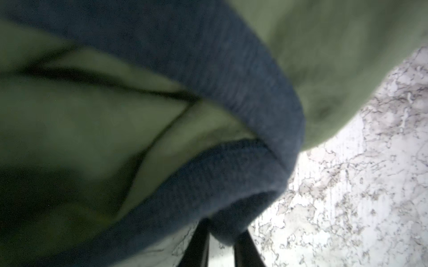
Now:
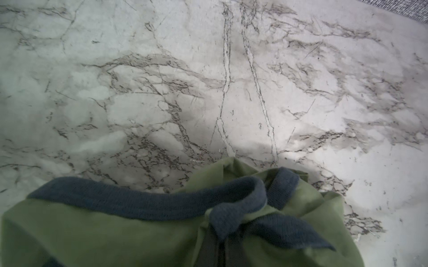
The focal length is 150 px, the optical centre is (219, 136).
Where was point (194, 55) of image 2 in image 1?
out of view
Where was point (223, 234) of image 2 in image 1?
moved
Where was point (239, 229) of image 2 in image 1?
moved
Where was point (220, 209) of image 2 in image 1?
moved
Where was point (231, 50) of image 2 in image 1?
out of view
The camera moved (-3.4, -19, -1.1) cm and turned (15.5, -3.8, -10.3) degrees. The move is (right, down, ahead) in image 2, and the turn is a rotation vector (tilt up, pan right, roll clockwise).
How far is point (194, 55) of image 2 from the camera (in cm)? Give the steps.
Same point in image 1: out of view, so can't triangulate
Depth ≈ 17.5 cm
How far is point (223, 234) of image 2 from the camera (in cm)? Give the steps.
Same point in image 1: it moved, so can't triangulate
Depth ≈ 7.1 cm
